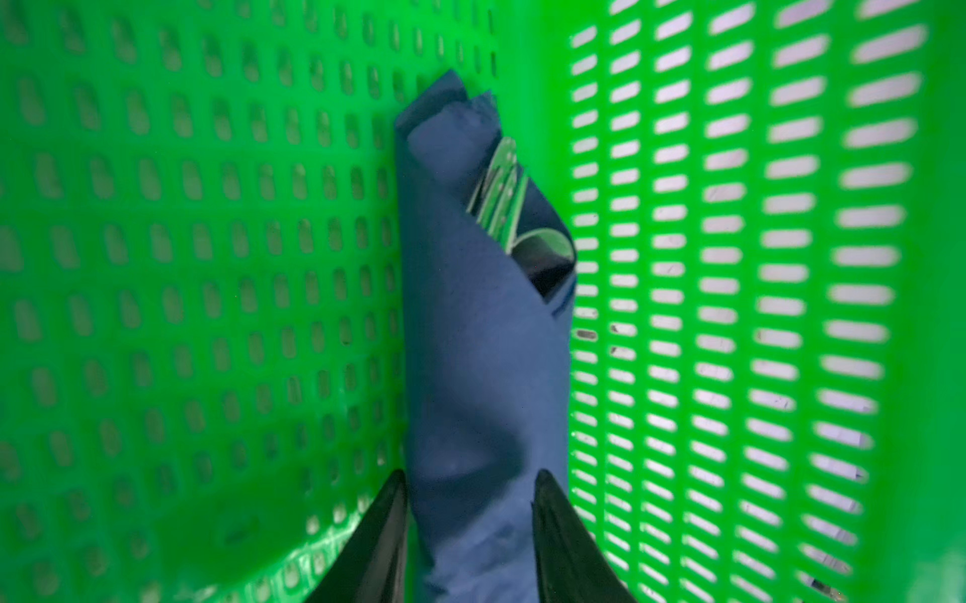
Aiming the tool tip at the navy paper napkin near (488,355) without moving forward requires 4 mm right and 38 mm up.
For the fingertips to be even with the navy paper napkin, the arm must advance 8 mm.
